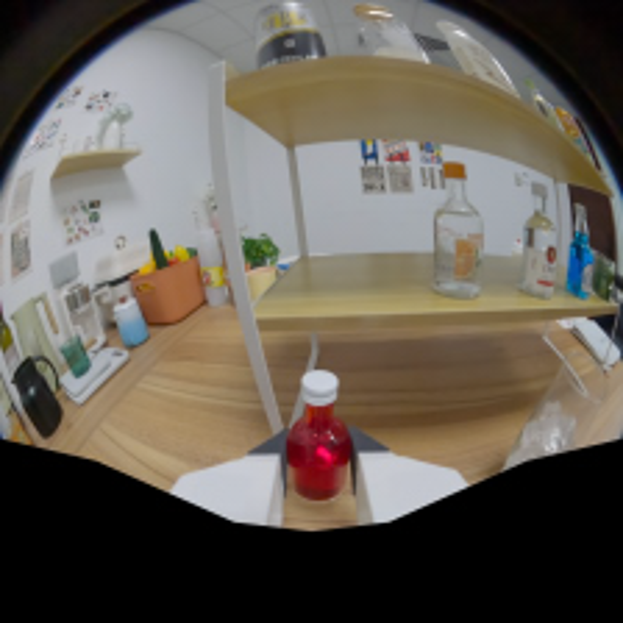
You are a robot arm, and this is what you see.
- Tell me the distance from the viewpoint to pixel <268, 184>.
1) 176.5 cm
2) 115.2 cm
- 1) 176.5 cm
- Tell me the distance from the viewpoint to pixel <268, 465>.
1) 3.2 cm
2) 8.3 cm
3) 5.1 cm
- 2) 8.3 cm
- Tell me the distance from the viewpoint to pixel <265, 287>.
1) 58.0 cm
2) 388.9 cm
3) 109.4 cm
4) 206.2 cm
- 1) 58.0 cm
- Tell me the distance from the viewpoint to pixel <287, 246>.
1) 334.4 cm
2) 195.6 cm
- 2) 195.6 cm
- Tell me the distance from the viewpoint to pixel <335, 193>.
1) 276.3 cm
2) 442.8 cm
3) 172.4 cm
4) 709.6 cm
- 3) 172.4 cm
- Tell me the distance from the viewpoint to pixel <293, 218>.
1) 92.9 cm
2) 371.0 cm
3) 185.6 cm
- 3) 185.6 cm
